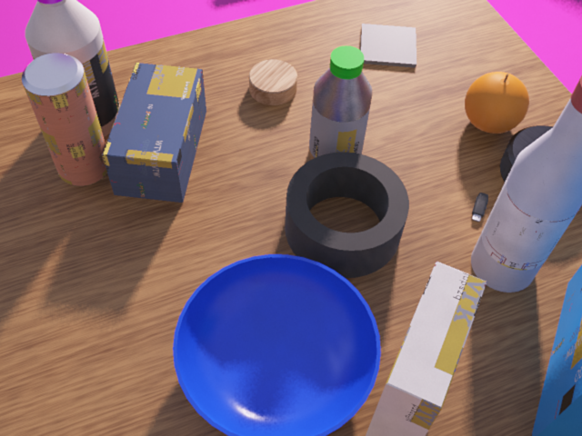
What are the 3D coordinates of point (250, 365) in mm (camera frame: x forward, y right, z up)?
(571, -34, -125)

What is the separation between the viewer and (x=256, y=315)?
59.7 centimetres

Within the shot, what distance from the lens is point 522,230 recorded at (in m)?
0.55

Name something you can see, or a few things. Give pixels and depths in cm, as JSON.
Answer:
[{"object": "can", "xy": [66, 117], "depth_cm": 59.6}, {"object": "box", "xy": [156, 133], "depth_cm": 64.0}, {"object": "bowl", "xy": [276, 348], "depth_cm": 58.0}, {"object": "bottle", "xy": [546, 187], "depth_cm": 50.8}]

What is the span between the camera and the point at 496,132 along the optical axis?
71.6 cm

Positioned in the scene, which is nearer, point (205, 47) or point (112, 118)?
point (112, 118)

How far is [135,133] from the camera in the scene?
0.64 meters

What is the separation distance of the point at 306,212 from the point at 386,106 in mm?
210

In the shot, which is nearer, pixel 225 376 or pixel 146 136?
pixel 225 376

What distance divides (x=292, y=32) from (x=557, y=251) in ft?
1.32

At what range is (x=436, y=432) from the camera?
547mm

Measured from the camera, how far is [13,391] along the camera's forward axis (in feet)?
1.82

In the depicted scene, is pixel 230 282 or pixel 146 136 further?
pixel 146 136

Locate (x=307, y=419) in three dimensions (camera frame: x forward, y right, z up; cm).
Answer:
(53.9, 1.3, -16.1)

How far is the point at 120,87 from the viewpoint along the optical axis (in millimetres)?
761

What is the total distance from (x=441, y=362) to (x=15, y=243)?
43.0 cm

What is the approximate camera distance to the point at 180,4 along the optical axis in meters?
2.16

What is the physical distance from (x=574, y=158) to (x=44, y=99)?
42.8 centimetres
